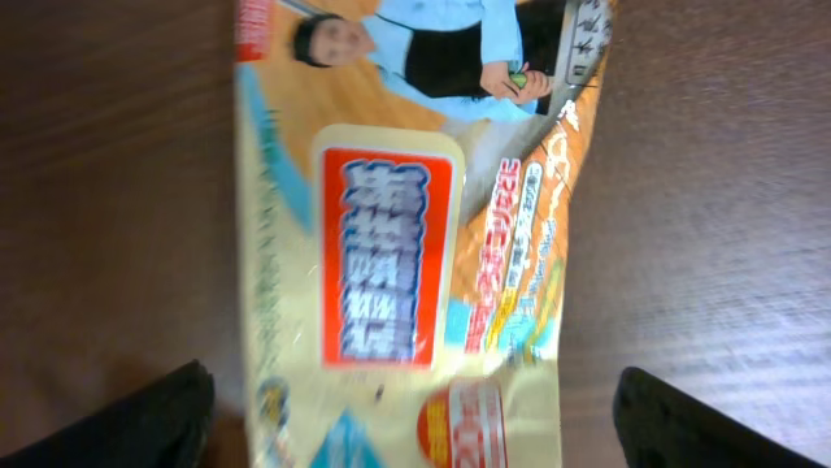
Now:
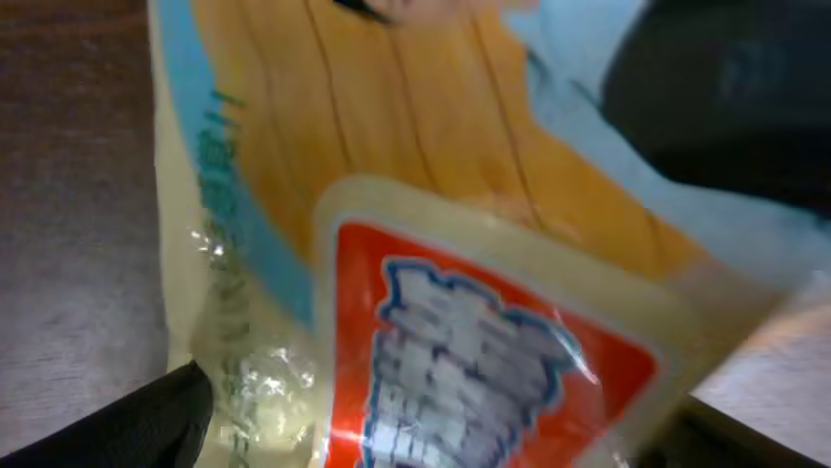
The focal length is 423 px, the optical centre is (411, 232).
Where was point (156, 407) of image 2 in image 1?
on the gripper
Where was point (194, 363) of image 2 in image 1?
on the gripper
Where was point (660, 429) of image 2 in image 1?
on the gripper
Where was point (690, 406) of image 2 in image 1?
on the gripper
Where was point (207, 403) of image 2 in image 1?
on the gripper
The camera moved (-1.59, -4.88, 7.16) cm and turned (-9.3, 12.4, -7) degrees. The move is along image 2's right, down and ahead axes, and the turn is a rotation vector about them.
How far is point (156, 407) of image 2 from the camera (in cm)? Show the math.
Same point in image 1: it moves with the camera, so can't triangulate
Depth by eye ≈ 7.5 cm
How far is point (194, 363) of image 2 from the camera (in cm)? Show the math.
Same point in image 1: it moves with the camera, so can't triangulate
Depth by eye ≈ 9.0 cm
